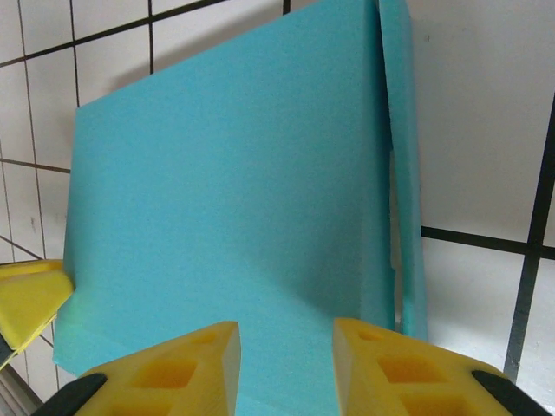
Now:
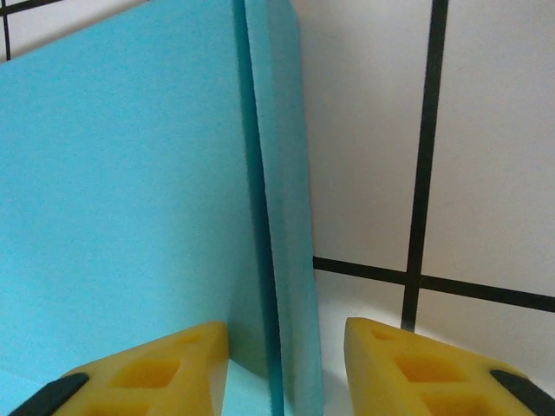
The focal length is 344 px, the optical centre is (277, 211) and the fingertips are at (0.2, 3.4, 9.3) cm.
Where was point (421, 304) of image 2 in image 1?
[540, 273]
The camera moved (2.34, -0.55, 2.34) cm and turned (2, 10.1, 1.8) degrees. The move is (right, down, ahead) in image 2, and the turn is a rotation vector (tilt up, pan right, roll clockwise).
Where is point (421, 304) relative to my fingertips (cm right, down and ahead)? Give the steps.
In image 1: (540, 273)
Lens distortion: small
With the camera's turn undone = (540, 273) rotated by (-2, -10.1, -1.8) degrees = (457, 272)
Parallax in x = 457 - 421 = 36 px
Pixels from centre = 457 - 277 = 180 px
Depth = (focal length × move right - pixels from centre × move ahead) / parallax = (344 × 2.34 - 180 × 2.34) / 36 = (804.96 - 421.2) / 36 = 383.76 / 36 = 10.7 cm
Right of the camera = (x - centre x) × depth / focal length = (421 - 277) × 10.7 / 344 = 4.5 cm
Down from the camera = (y - centre y) × depth / focal length = (304 - 211) × 10.7 / 344 = 2.9 cm
From the fingertips = (right, down, depth) - fingertips = (4.5, 2.9, 10.7) - (0.2, 3.4, 9.3) = (4.3, -0.5, 1.4) cm
Between the fingers? maybe
